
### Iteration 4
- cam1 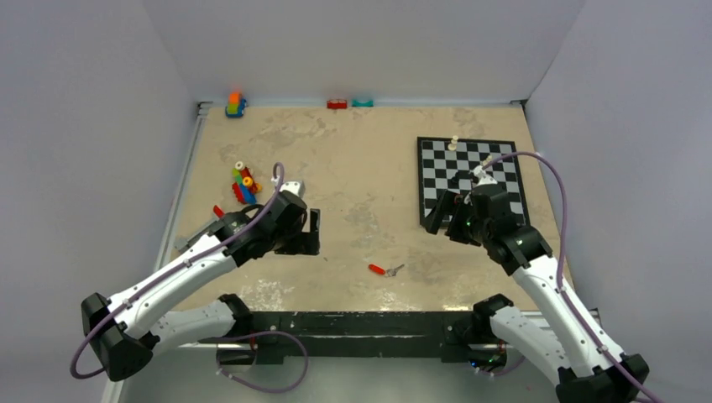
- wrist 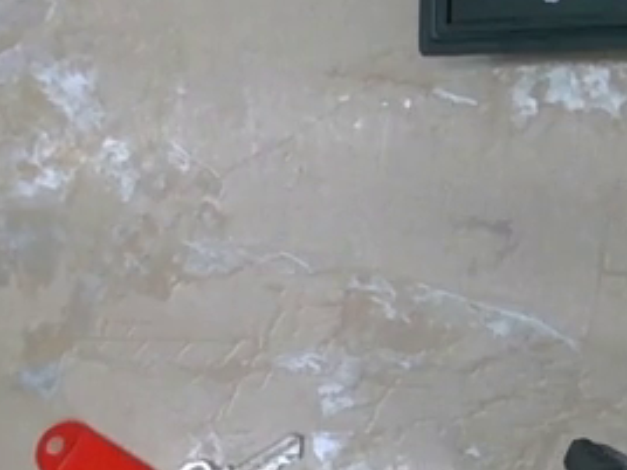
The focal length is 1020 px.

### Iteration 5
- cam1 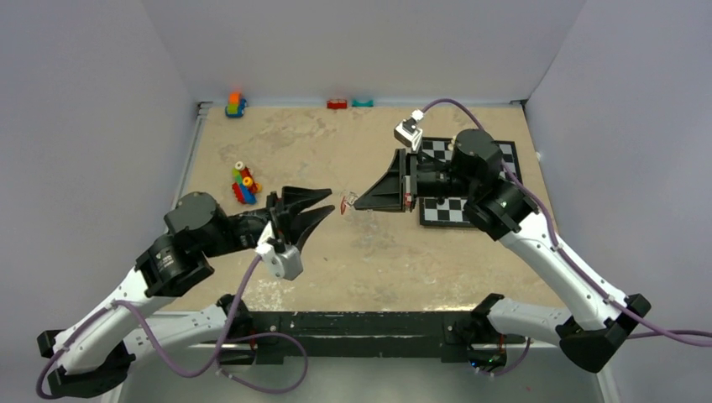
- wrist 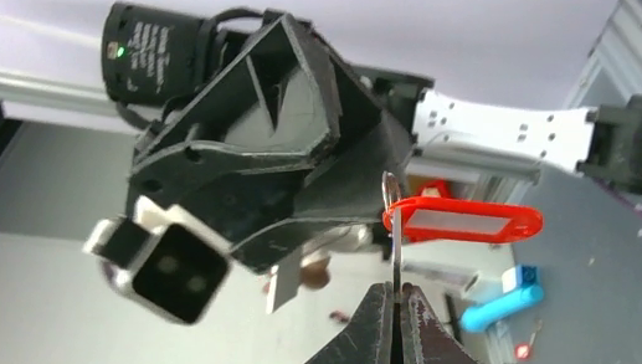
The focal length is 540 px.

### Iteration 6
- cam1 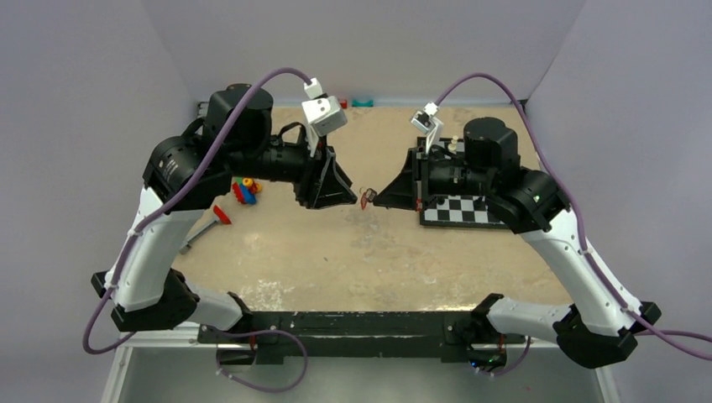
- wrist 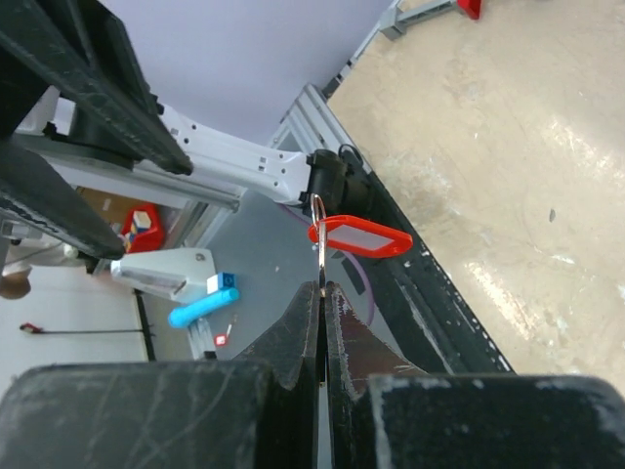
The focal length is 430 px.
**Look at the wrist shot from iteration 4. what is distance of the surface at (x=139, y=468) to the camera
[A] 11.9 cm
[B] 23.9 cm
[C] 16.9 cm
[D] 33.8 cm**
D

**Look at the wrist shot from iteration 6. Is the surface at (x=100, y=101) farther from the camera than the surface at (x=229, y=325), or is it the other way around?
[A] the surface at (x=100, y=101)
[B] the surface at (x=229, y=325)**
B

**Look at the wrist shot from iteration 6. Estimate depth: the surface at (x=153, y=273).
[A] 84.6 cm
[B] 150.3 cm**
A

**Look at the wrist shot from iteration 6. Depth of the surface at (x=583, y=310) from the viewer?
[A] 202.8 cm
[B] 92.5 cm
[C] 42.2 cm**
C

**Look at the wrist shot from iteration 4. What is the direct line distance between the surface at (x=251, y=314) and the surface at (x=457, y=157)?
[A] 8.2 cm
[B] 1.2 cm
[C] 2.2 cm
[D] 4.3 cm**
A

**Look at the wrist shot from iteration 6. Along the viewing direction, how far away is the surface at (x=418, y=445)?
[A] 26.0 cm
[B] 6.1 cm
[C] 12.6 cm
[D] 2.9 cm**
D

